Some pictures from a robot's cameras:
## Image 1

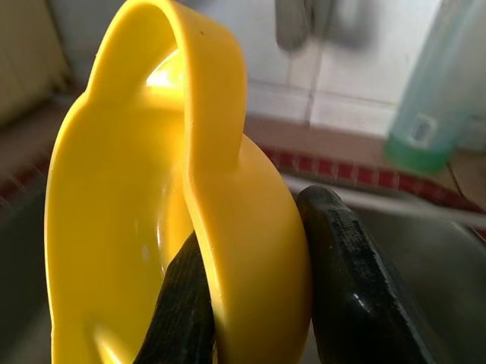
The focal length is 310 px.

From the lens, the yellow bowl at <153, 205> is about 153 mm away.
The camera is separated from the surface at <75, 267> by 145 mm.
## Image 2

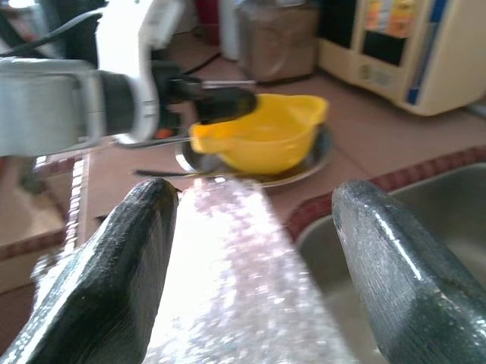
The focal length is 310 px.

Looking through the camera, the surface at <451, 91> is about 345 mm away.
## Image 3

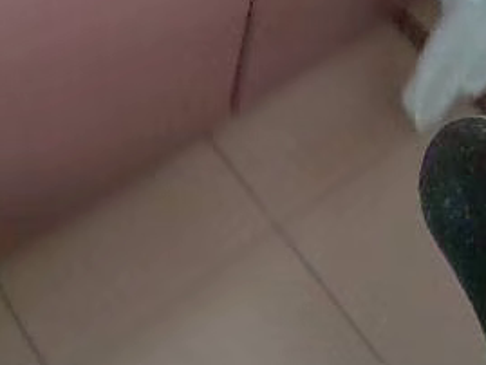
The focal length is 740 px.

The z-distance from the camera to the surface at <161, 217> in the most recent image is 891 mm.
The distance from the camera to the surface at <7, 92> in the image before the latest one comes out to 172 mm.
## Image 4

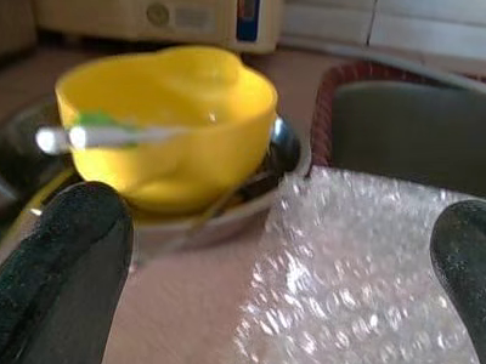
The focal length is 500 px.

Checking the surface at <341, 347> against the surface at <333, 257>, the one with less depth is the surface at <341, 347>.
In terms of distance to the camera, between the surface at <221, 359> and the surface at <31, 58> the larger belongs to the surface at <31, 58>.
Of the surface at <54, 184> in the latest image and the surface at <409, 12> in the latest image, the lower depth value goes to the surface at <54, 184> in the latest image.
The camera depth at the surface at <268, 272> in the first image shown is 60 mm.
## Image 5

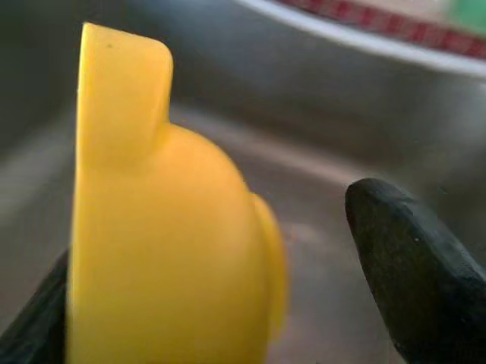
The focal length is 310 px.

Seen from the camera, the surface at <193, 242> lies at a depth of 61 mm.
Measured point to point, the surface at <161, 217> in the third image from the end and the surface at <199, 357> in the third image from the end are 166 mm apart.
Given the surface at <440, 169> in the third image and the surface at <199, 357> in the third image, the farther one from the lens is the surface at <199, 357> in the third image.
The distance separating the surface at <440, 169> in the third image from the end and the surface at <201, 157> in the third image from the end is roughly 814 mm.
